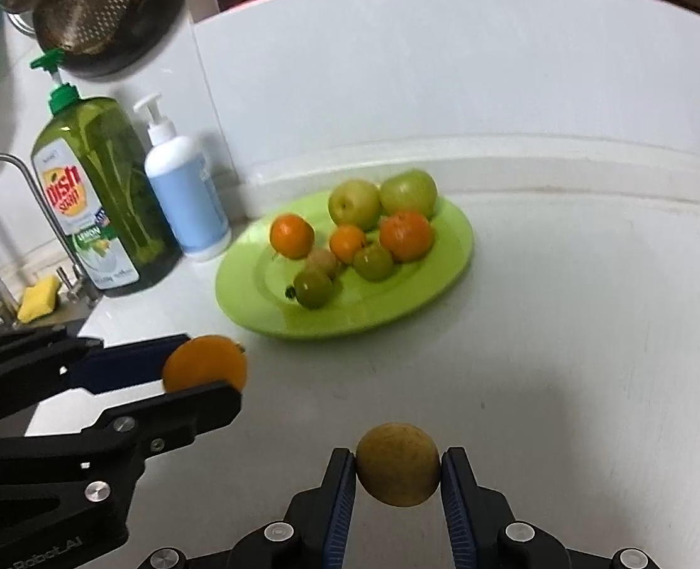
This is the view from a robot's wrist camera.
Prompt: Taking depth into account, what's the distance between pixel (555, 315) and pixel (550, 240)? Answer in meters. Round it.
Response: around 0.10 meters

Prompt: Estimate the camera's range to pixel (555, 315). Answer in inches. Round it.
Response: around 10 inches

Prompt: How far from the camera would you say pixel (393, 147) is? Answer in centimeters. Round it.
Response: around 40 centimeters

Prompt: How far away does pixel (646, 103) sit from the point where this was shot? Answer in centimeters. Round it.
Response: around 30 centimeters

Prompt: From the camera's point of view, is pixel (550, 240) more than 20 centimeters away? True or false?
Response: true

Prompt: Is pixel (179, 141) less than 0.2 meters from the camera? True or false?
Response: false

